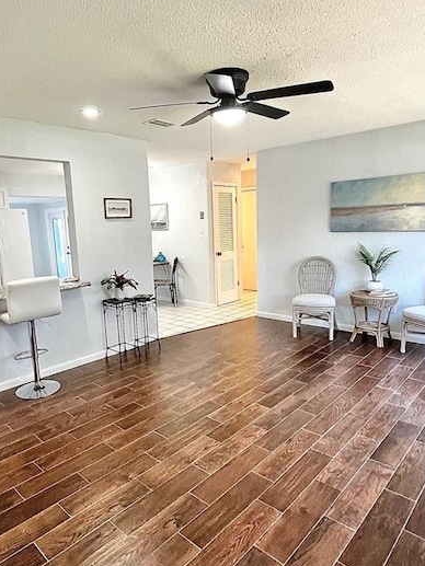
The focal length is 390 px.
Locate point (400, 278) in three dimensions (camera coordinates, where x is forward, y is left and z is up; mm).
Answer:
(4866, -2254, 42)

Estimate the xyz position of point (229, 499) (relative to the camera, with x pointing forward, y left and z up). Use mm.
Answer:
(2097, -86, -1184)

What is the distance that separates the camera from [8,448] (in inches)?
103

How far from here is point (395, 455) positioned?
2.51 m

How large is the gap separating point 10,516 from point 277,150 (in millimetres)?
5235

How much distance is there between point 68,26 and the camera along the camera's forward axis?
1996mm

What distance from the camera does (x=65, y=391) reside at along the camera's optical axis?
355 cm

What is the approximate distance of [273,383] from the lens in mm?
3621

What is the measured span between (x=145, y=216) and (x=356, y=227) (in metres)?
2.68

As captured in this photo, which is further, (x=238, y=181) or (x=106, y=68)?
(x=238, y=181)

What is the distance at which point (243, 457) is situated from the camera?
2479mm

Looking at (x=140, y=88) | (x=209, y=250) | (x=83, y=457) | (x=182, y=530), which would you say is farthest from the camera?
(x=209, y=250)

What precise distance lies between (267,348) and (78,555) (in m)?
3.20

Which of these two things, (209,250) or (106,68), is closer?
(106,68)

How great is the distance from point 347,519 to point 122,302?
315 centimetres

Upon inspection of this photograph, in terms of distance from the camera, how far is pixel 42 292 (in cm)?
338

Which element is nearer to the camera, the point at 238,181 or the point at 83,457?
the point at 83,457

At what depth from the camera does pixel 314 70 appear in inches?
113

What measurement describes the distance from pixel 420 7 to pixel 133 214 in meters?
3.38

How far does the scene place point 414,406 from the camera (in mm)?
3175

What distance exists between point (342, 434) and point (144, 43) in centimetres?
280

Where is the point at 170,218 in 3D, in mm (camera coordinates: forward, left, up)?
(7264, 810, 1193)

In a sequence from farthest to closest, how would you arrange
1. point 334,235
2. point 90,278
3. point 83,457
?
point 334,235, point 90,278, point 83,457
